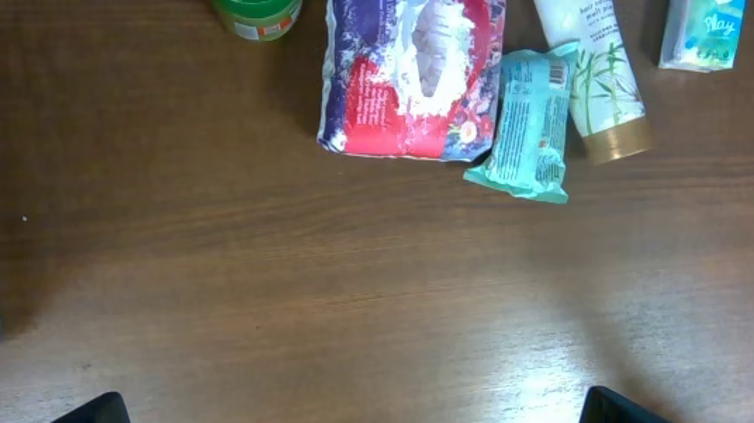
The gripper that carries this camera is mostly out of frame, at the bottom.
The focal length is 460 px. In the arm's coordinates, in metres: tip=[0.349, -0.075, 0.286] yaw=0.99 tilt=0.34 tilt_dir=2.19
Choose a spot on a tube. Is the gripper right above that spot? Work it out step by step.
Tube: pixel (597, 34)
Spot straight below the gripper: (313, 245)
Offset right in the image ≈ 0.215 m
Offset up in the image ≈ 0.168 m
Image right, in the arm's axes = (cos(yaw), sin(yaw)) = (cos(0.99), sin(0.99)) = (0.549, 0.836)
Image up, in the arm's axes = (-sin(yaw), cos(yaw)) = (-0.836, 0.549)
Move = offset right × image right + offset up × image up = 0.215 × (0.549, 0.836) + 0.168 × (-0.836, 0.549) = (-0.022, 0.272) m
New position = tip + move = (0.349, -0.075) + (-0.022, 0.272) = (0.327, 0.197) m
Length of the move = √((-0.022)² + 0.272²) = 0.273 m
Lined up (within 0.02 m)? 0.273 ≥ 0.02, so no
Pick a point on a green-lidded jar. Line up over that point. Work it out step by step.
Green-lidded jar: pixel (259, 20)
Spot straight below the gripper: (313, 245)
Offset right in the image ≈ -0.037 m
Offset up in the image ≈ 0.155 m
Image right, in the arm's axes = (cos(yaw), sin(yaw)) = (cos(0.99), sin(0.99)) = (0.549, 0.836)
Image up, in the arm's axes = (-sin(yaw), cos(yaw)) = (-0.836, 0.549)
Move = offset right × image right + offset up × image up = -0.037 × (0.549, 0.836) + 0.155 × (-0.836, 0.549) = (-0.150, 0.054) m
New position = tip + move = (0.349, -0.075) + (-0.150, 0.054) = (0.199, -0.021) m
Length of the move = √((-0.150)² + 0.054²) = 0.159 m
Already lined up (within 0.02 m)? 0.159 ≥ 0.02, so no
